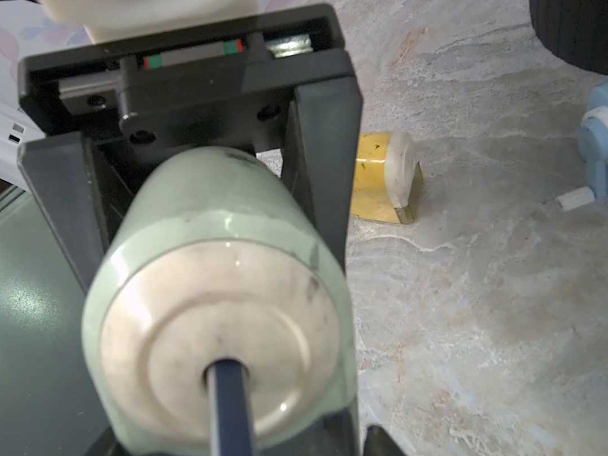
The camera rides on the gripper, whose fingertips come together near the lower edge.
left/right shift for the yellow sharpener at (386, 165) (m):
right 0.101
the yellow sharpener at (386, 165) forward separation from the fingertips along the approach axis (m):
0.220
